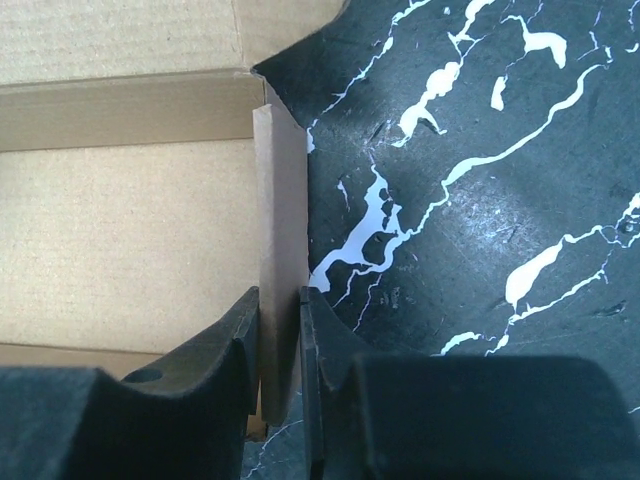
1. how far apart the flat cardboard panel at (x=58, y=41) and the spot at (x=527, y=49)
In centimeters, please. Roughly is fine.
15 cm
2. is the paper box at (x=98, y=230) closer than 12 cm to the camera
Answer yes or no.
no
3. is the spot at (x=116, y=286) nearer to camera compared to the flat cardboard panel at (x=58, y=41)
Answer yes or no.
no
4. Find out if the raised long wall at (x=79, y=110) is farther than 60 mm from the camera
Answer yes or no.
yes
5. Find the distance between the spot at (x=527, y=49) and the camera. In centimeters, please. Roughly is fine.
15 cm
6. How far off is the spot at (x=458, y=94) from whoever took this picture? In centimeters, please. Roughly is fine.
15 cm
